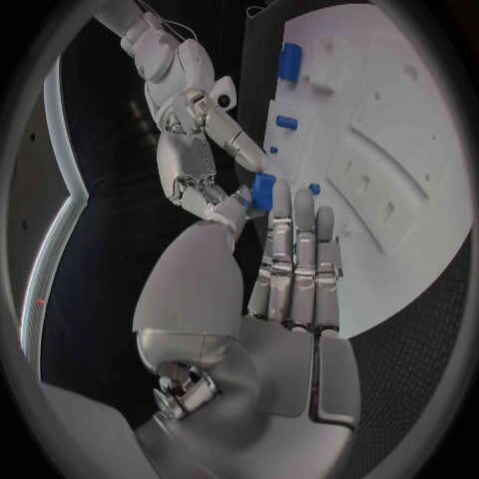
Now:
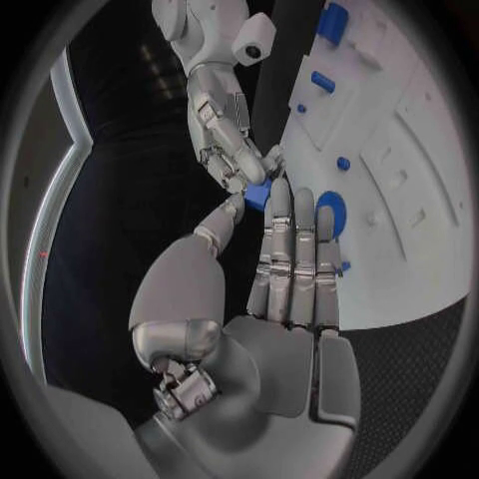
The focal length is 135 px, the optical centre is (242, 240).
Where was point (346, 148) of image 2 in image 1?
[315, 174]
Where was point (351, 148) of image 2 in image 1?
[318, 173]
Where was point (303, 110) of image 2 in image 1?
[275, 151]
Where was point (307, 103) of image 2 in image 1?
[277, 144]
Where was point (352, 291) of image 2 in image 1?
[343, 301]
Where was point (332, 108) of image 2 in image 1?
[298, 143]
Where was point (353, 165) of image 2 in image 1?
[323, 187]
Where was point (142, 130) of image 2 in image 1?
[134, 185]
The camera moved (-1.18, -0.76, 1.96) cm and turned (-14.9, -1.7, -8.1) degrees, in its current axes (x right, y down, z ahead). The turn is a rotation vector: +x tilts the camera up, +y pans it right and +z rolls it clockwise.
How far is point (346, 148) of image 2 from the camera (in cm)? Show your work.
Same point in image 1: (315, 174)
Lens distortion: too large to triangulate
Depth ≈ 13.5 cm
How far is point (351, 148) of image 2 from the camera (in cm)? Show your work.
Same point in image 1: (318, 173)
Lens distortion: too large to triangulate
Depth ≈ 12.7 cm
